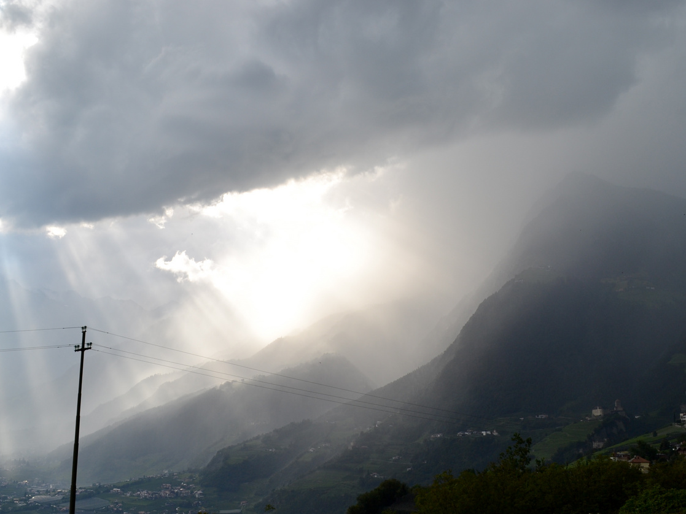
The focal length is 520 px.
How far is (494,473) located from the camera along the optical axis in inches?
1987

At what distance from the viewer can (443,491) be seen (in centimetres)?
4882

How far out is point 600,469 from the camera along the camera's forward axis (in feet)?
157

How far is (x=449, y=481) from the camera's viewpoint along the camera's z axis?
52102 mm

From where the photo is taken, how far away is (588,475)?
4679 centimetres

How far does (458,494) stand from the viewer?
4698 cm
